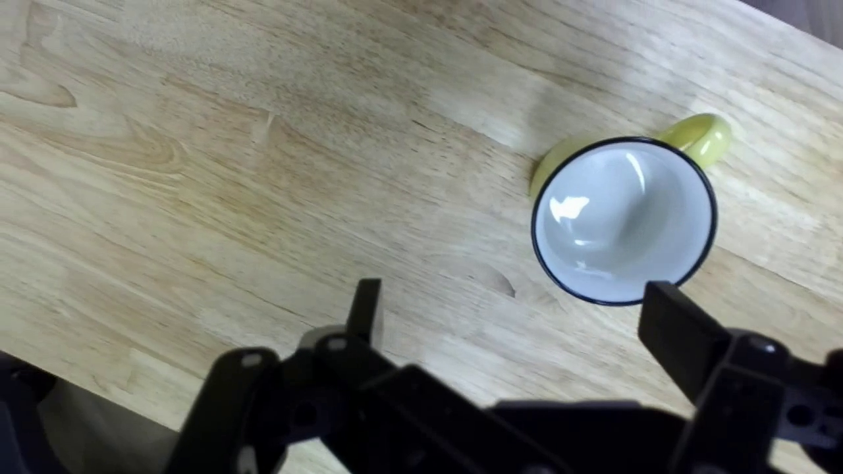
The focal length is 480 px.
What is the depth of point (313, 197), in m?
0.373
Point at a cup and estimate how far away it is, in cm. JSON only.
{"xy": [623, 220], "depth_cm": 33.9}
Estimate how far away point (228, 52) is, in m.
0.348
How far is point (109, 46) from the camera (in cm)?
35.8
